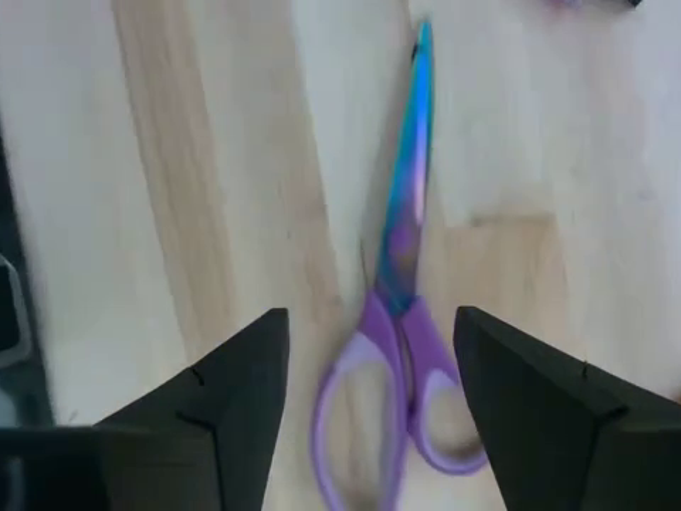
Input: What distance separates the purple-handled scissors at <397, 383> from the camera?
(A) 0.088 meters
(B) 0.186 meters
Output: (B) 0.186 meters
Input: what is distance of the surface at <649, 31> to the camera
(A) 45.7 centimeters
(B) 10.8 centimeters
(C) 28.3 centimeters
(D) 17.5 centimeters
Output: (D) 17.5 centimeters
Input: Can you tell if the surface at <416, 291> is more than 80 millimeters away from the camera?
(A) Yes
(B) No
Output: (A) Yes
